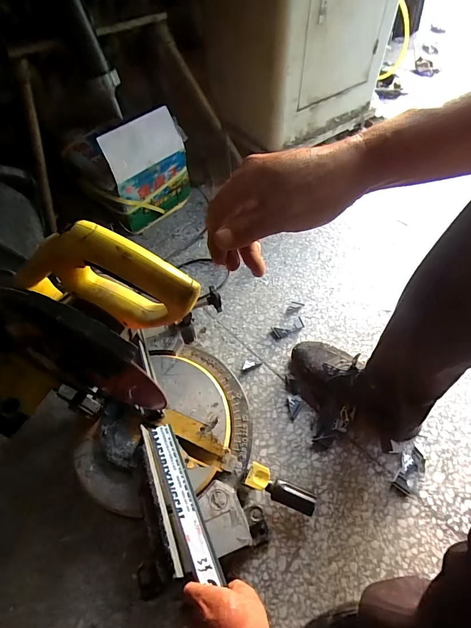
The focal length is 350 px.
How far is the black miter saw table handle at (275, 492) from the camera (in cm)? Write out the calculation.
Endpoints: (247, 472), (315, 507)
True size ≈ 12.3 cm
Size in the image = sqrt((315 - 247)^2 + (507 - 472)^2) = 76 px
Distance = focal length * true size / size in the image = 350 * 12.3 / 76 = 56.6 cm
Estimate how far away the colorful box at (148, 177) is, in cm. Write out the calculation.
Endpoints: (126, 122), (169, 214)
True size ≈ 26.7 cm
Size in the image = sqrt((169 - 126)^2 + (214 - 122)^2) = 102 px
Distance = focal length * true size / size in the image = 350 * 26.7 / 102 = 91.6 cm
